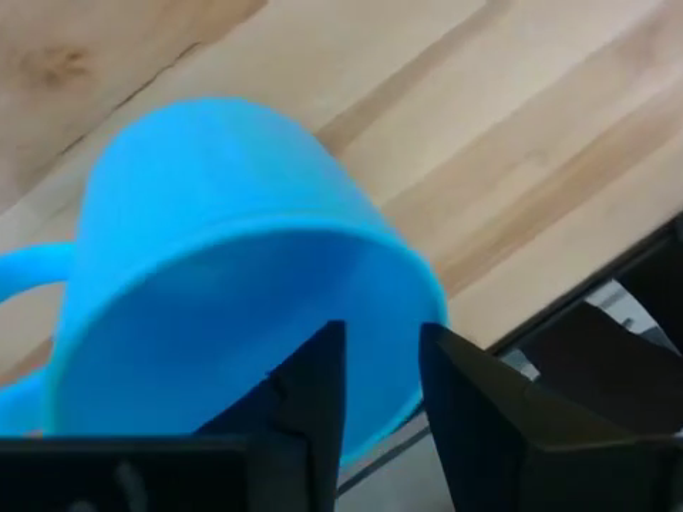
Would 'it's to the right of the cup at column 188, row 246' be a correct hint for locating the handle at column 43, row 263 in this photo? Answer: no
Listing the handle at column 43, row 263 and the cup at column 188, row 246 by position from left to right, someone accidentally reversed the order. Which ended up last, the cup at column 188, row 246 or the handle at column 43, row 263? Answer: the handle
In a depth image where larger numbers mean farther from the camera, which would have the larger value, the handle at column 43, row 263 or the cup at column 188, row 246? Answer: the handle
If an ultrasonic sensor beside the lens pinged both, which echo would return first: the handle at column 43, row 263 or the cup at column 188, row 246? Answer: the cup
